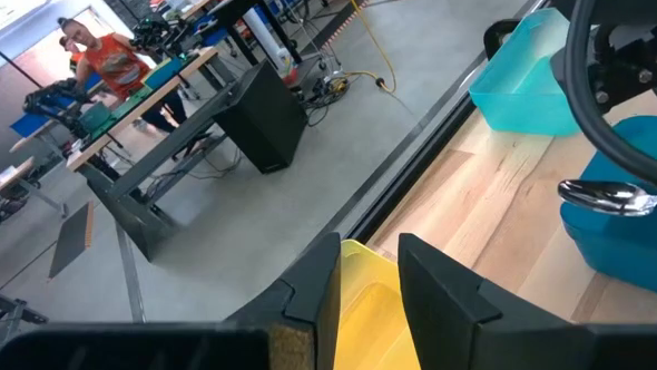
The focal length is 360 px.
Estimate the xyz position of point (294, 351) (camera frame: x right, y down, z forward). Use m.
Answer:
(-0.004, 0.020, 0.043)

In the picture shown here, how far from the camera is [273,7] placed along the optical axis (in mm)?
3551

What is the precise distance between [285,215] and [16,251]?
4.450 metres

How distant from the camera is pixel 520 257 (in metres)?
0.334

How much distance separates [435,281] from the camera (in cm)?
7.4

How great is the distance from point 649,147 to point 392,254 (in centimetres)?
25.8

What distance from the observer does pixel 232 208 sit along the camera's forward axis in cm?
257.6

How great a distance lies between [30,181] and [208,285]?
428.6 cm

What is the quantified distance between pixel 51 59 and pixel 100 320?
3404 mm

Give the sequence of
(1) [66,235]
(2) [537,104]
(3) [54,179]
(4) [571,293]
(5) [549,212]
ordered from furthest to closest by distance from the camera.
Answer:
(3) [54,179]
(1) [66,235]
(2) [537,104]
(5) [549,212]
(4) [571,293]

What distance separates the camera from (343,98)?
2.856m

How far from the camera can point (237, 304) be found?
6.036 feet

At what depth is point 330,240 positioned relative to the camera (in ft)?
0.328

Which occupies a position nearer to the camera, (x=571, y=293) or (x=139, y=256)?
(x=571, y=293)

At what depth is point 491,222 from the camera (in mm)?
378

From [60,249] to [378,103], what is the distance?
3.682 m

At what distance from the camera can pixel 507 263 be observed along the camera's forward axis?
1.109 ft

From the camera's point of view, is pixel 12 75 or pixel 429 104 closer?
pixel 429 104

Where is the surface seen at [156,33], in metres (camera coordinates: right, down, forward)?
(-1.466, -1.286, 3.090)

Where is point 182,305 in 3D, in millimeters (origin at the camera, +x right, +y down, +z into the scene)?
(-841, 695, 2085)

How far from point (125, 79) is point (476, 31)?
8.587 feet

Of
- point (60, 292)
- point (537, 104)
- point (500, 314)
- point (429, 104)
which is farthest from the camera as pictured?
point (60, 292)

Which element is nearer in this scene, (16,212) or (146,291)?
(146,291)
